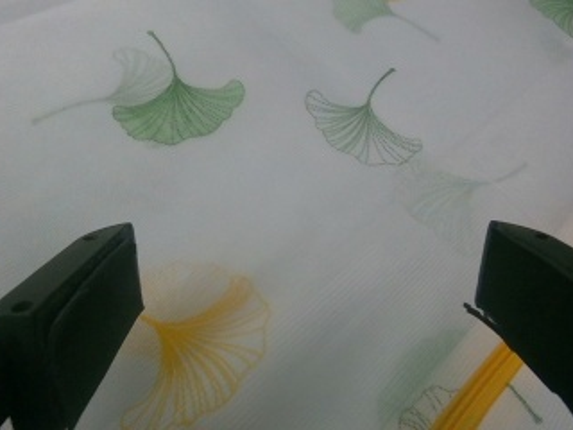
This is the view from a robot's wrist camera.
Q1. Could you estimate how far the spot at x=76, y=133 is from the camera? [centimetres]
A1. About 15.7 cm.

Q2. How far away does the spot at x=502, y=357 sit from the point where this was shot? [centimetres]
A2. I'd say 15.3 cm.

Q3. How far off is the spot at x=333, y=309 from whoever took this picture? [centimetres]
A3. It's roughly 14.8 cm from the lens.

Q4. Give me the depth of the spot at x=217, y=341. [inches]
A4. The spot at x=217, y=341 sits about 5.3 in away.

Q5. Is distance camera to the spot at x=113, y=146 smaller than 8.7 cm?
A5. No.

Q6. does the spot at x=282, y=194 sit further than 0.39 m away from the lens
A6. No.

